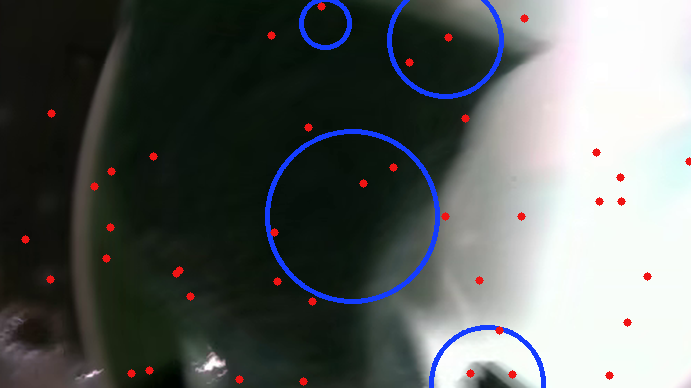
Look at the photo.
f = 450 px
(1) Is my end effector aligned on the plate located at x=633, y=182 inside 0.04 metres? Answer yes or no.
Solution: no
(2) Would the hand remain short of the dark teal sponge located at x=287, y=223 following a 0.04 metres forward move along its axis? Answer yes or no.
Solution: no
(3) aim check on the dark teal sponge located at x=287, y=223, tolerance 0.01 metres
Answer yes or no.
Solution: no
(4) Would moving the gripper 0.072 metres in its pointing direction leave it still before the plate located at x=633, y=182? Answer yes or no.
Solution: no
